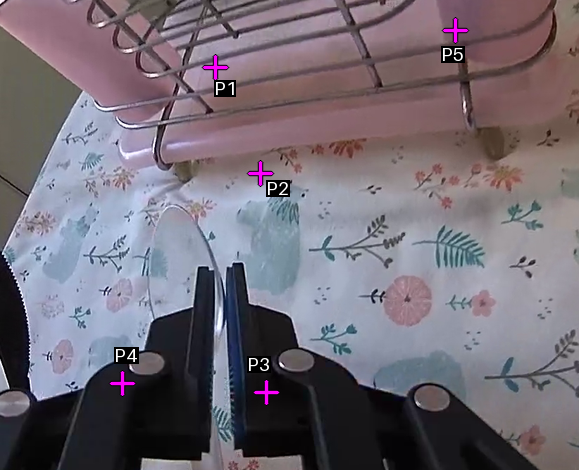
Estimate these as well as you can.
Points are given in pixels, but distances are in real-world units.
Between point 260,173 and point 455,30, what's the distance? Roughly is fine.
Straight line: 134 millimeters.

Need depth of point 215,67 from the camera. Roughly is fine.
I'd estimate 244 millimeters.

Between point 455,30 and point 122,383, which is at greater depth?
Point 455,30 lies farther out.

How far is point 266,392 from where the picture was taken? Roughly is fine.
82 millimeters or so.

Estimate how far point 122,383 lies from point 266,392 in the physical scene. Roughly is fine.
I'd say 28 millimeters.

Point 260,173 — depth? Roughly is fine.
The depth is 244 millimeters.

